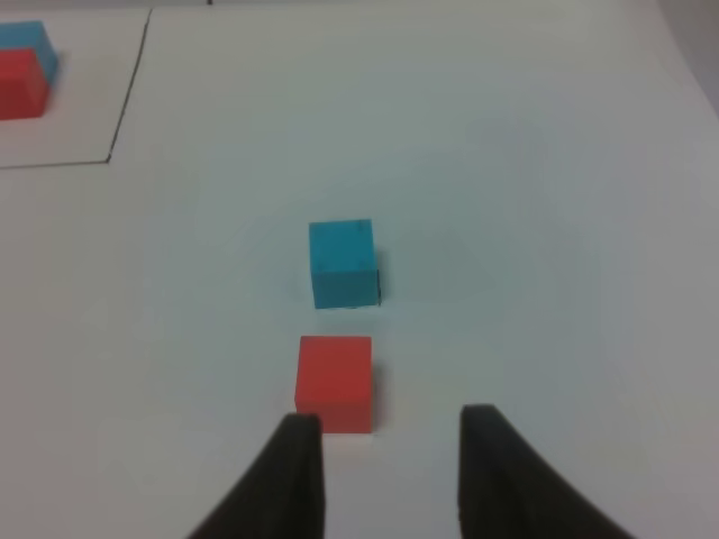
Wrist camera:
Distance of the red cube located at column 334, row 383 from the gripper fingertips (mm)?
249mm
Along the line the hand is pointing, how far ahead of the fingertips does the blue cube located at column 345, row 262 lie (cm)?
28.8cm
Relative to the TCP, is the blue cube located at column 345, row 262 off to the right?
No
